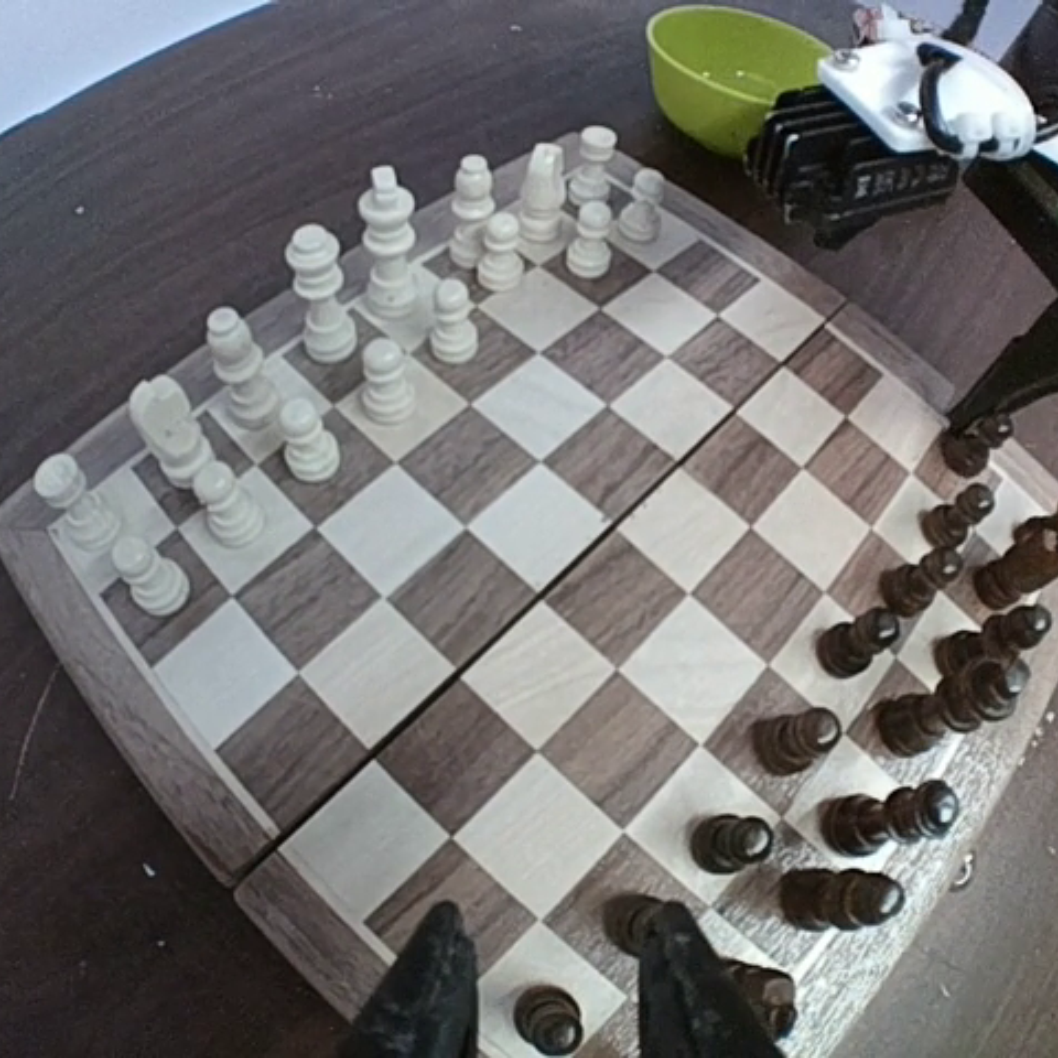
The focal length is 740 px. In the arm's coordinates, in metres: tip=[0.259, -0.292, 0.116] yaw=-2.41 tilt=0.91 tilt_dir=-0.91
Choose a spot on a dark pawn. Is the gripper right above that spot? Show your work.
Dark pawn: at (547, 1019)
Going straight down, the gripper lands at: (528, 923)
Gap right in the image ≈ 0.003 m
Gap up in the image ≈ -0.023 m
Image right, in the arm's axes = (cos(yaw), sin(yaw)) = (cos(-2.41), sin(-2.41)) = (-0.744, -0.668)
Image up, in the arm's axes = (-sin(yaw), cos(yaw)) = (0.668, -0.744)
Move = gap right × image right + gap up × image up = 0.003 × (-0.744, -0.668) + (-0.023) × (0.668, -0.744) = (-0.018, 0.015) m
Goal = tip + move = (0.259, -0.292) + (-0.018, 0.015) = (0.241, -0.277) m
Length of the move = √((-0.018)² + 0.015²) = 0.023 m
Lined up (within 0.02 m)? 0.023 ≥ 0.02, so no
